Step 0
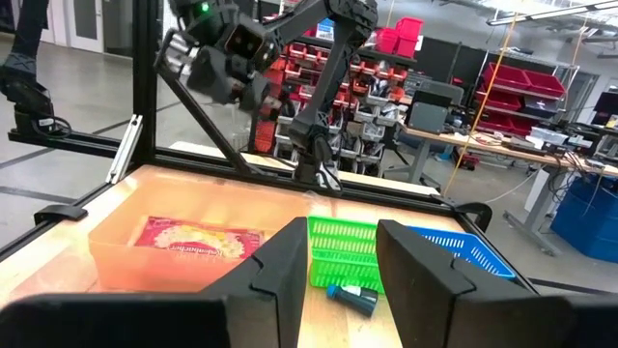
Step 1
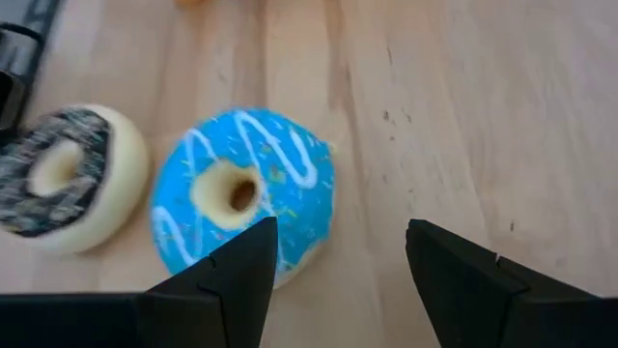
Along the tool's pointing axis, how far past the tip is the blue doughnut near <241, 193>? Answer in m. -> 0.038
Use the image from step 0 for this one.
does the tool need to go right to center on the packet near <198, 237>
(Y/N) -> N
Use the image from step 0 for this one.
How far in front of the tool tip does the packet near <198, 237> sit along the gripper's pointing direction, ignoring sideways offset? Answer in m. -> 0.261
